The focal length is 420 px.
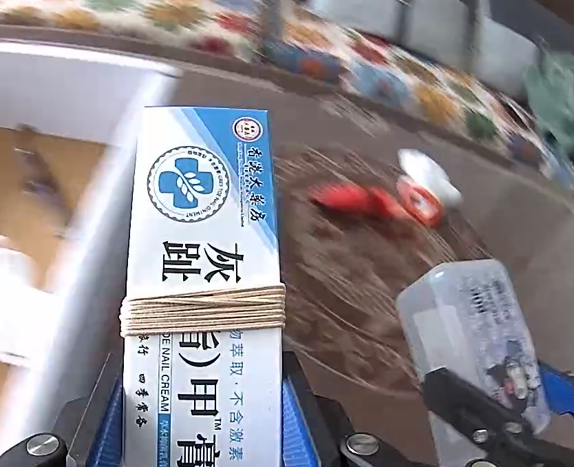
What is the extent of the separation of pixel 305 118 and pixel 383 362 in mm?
347

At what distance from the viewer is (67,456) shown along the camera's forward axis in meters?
0.065

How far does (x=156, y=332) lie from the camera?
10.0 cm

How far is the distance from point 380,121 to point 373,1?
2.566 feet

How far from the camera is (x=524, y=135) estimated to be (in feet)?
3.607

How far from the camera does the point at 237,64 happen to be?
0.617 meters

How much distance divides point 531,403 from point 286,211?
0.302m

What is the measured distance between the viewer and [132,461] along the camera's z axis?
0.087 m

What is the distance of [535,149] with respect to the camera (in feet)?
3.490

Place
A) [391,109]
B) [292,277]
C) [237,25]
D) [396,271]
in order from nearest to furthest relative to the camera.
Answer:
[292,277], [396,271], [391,109], [237,25]

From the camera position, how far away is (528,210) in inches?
24.18

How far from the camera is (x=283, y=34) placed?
0.968 m

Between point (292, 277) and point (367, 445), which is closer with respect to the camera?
point (367, 445)

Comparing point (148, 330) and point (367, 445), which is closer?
point (367, 445)

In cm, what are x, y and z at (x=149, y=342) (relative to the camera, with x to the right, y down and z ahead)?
(-3.4, 2.7, 9.9)

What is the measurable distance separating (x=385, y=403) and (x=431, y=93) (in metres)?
0.911

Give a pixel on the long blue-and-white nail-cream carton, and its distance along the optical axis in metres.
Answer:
[206,432], 0.094 metres

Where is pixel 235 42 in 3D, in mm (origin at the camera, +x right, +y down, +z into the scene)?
(-97, -424, 871)
